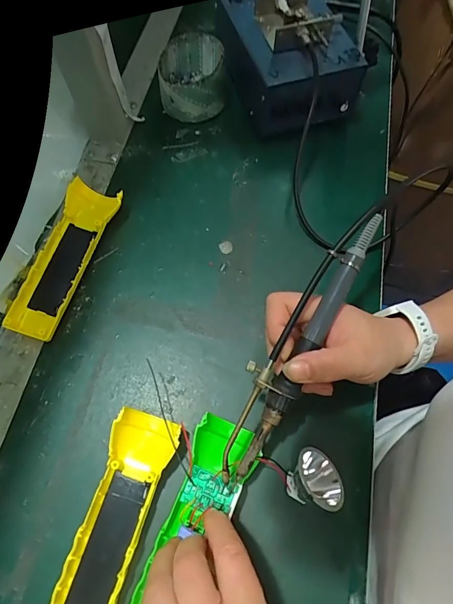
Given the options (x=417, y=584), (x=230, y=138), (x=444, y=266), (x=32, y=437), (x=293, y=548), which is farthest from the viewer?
(x=444, y=266)

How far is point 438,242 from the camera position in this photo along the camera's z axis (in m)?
0.78

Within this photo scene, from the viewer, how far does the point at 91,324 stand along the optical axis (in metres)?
0.35

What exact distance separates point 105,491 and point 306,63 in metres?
0.43

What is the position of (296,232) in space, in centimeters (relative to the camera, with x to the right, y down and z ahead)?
(7.3, -7.3, 38.7)

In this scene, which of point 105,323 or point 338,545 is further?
point 105,323

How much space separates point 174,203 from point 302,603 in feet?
1.21

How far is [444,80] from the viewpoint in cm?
47.5

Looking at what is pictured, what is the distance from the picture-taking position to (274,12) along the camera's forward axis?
41.1cm

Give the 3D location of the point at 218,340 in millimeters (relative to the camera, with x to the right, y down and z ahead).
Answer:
(-7, 35, 341)

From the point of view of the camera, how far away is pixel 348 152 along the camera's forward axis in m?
0.46

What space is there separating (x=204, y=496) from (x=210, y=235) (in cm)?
23.9

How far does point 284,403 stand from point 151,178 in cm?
29.2

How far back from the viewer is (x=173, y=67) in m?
0.45

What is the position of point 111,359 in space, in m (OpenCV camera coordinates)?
(-0.103, 0.052, 0.335)

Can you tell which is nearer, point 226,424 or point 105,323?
point 226,424

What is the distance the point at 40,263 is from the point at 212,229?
0.556 feet

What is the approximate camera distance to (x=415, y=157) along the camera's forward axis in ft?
2.08

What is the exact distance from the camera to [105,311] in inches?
13.86

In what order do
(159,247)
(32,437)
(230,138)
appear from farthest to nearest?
(230,138) > (159,247) > (32,437)

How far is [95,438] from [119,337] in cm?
8.8

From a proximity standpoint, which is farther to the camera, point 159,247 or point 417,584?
point 159,247

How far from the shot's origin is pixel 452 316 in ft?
0.99
